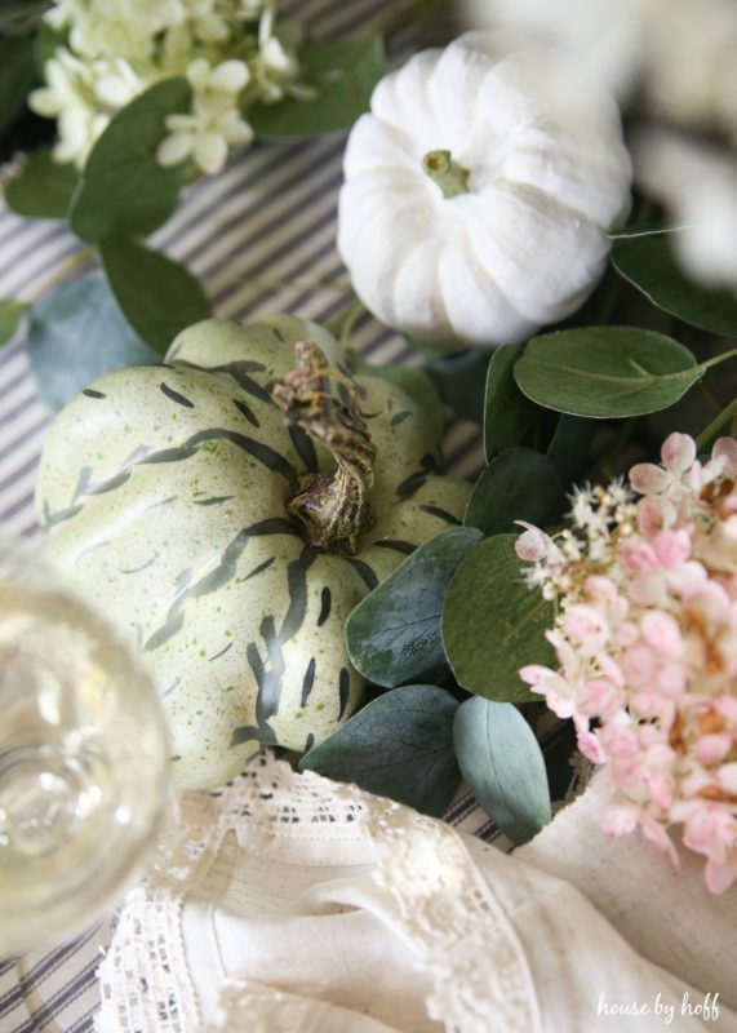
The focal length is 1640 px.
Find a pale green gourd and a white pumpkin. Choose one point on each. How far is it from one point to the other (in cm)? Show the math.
Pale green gourd: pixel (231, 536), depth: about 51.1 cm
White pumpkin: pixel (480, 193), depth: about 55.4 cm
Offset across the image: about 14.1 cm
Depth offset = 55.4 - 51.1 = 4.3 cm
Distance = sqrt(offset across the image^2 + depth offset^2) = sqrt(14.1^2 + 4.3^2) = 14.7 cm
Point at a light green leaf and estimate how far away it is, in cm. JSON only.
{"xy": [605, 371], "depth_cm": 53.0}
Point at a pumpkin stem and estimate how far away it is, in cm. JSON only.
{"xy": [346, 443], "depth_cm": 47.8}
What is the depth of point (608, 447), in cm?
59.4
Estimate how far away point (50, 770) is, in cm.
50.9
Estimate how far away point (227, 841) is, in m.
0.539
